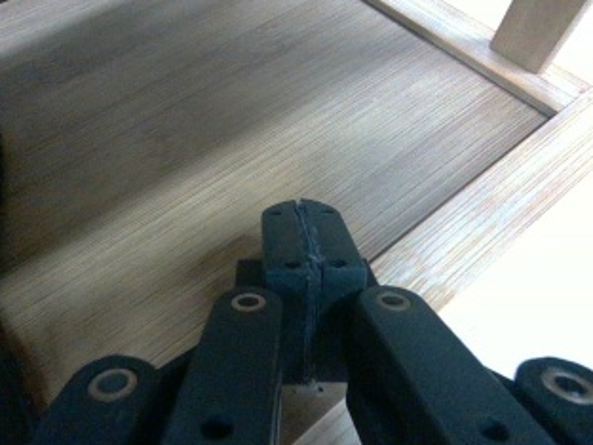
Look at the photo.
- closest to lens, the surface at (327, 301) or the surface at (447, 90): surface at (327, 301)
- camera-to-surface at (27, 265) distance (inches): 3.8
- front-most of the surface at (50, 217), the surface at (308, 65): surface at (50, 217)
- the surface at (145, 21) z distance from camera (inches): 6.6
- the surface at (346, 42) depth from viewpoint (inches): 6.5
